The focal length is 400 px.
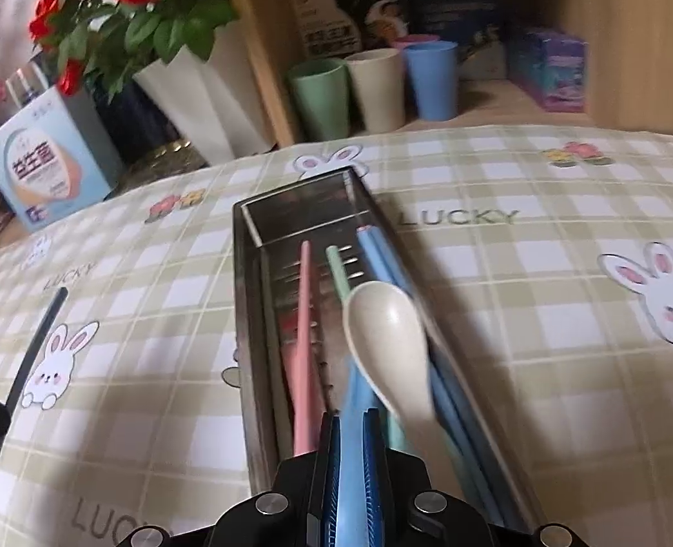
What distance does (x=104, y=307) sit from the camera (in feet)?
1.03

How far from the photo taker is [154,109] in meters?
0.67

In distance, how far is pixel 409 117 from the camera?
514 millimetres

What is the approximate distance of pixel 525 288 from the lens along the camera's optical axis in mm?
224

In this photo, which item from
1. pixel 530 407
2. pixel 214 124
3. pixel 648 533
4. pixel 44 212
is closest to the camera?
pixel 648 533

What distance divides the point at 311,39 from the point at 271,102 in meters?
0.21

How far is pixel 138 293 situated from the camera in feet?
1.03

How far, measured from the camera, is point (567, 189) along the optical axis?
0.30 meters

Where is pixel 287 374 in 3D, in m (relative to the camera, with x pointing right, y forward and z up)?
(-0.025, 0.196, -0.051)

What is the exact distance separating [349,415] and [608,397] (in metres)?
0.13

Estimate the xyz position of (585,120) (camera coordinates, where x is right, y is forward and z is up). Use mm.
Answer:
(339, 449, 226)

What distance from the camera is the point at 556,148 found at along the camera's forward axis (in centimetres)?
35.4

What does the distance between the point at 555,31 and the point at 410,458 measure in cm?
63.3

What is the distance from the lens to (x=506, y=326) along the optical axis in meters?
0.21

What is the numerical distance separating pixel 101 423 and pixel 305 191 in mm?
222

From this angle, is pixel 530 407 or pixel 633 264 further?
pixel 633 264

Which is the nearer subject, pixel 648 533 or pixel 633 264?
pixel 648 533

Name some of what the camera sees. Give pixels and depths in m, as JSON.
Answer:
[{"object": "cream spoon", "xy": [390, 342], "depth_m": 0.184}, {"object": "pink chopstick", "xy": [303, 342], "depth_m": 0.206}, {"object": "tray", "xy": [252, 304], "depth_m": 0.219}]
